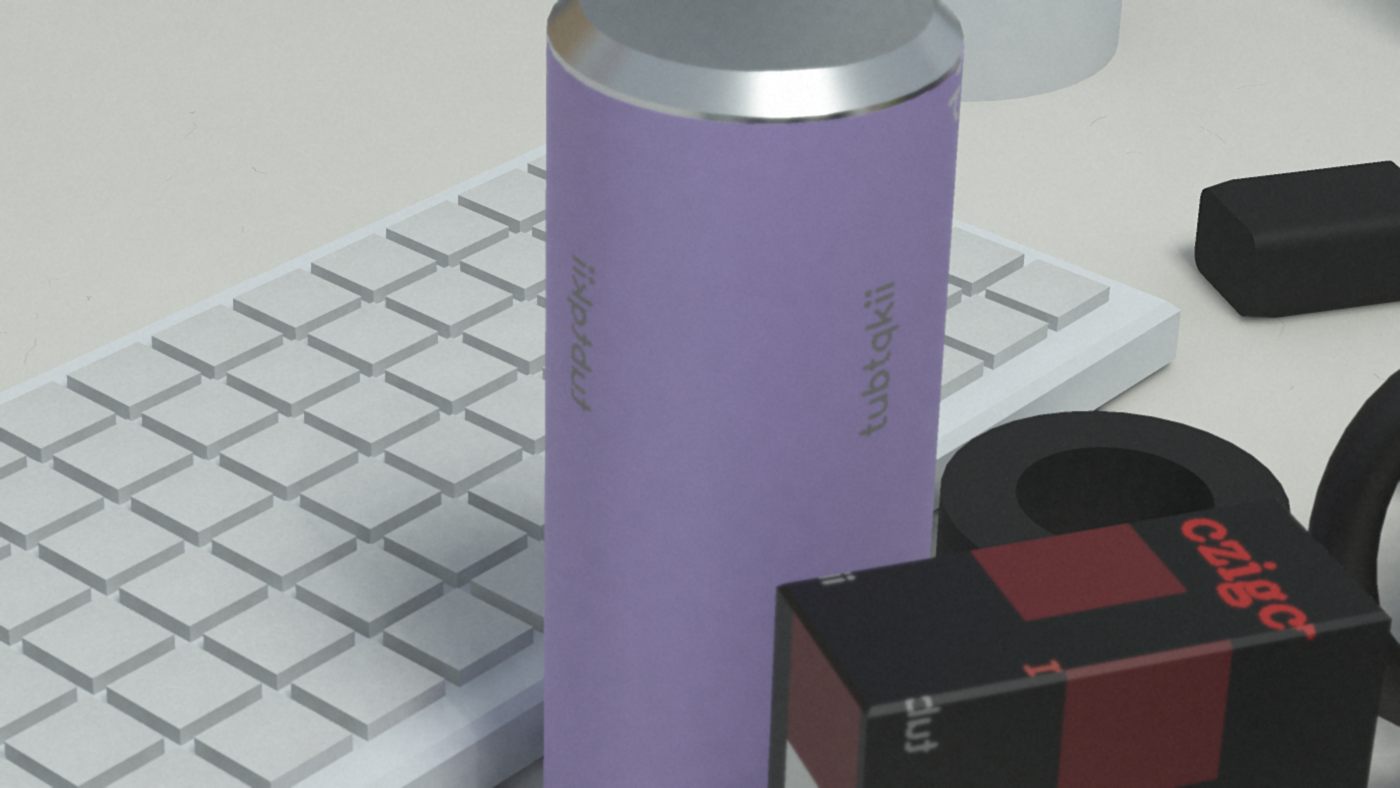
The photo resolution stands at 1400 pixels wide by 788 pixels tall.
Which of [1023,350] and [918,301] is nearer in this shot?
[918,301]

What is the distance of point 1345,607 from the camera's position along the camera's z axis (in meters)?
0.409

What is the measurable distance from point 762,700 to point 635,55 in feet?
0.298

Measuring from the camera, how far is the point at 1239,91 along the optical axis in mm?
744

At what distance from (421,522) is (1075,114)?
0.764 feet

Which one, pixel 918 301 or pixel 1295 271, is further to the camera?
pixel 1295 271

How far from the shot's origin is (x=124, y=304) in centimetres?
64.8

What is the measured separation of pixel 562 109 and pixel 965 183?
0.905ft

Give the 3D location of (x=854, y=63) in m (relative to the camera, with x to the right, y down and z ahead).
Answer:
(0.019, -0.040, 0.423)

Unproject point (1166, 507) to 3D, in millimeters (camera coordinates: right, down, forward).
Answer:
(77, 19, 574)

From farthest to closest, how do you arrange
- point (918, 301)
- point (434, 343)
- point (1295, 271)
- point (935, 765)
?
point (1295, 271)
point (434, 343)
point (918, 301)
point (935, 765)

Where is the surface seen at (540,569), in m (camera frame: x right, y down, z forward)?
(-0.025, 0.027, 0.540)

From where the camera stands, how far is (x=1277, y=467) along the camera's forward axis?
606 mm

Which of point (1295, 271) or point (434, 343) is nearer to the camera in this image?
point (434, 343)

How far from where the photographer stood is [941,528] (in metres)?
0.558

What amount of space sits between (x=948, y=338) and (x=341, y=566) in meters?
0.127

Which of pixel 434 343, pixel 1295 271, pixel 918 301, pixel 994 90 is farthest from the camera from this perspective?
pixel 994 90

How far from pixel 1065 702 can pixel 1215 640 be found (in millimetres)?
20

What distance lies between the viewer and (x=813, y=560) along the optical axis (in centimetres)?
45.1

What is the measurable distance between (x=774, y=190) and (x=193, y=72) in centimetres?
33.9

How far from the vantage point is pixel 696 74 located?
421 mm

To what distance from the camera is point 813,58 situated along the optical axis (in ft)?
1.391

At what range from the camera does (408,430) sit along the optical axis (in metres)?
0.578
